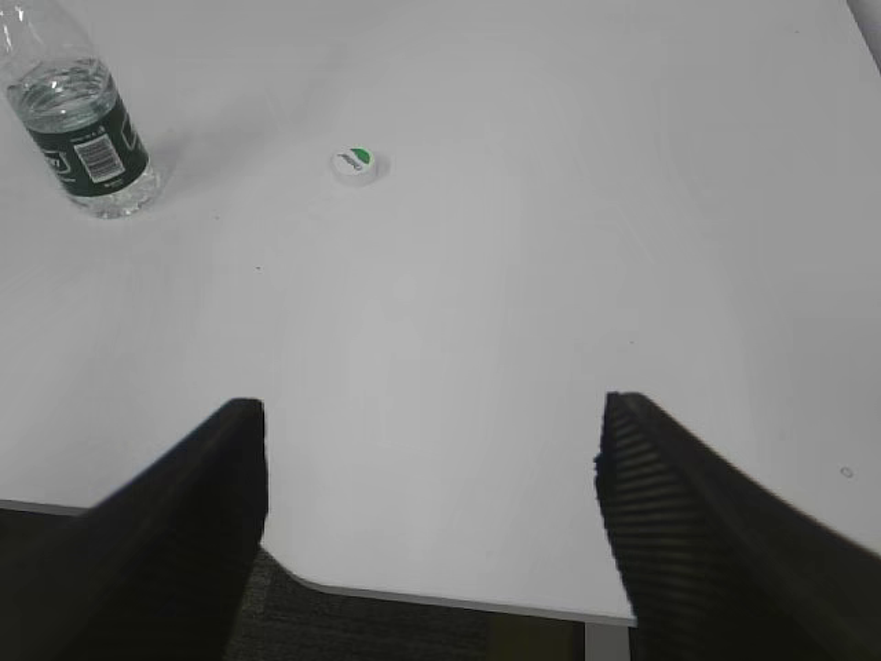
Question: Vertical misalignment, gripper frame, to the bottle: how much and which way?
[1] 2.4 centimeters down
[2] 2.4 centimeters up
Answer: 2

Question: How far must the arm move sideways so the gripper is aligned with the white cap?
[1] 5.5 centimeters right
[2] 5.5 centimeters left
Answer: 2

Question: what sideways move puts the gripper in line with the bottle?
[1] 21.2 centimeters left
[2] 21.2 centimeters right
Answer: 1

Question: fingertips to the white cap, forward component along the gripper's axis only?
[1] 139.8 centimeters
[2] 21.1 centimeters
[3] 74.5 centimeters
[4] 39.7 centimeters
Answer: 4

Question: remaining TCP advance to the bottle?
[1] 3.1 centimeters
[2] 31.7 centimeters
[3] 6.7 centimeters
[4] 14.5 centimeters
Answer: 2

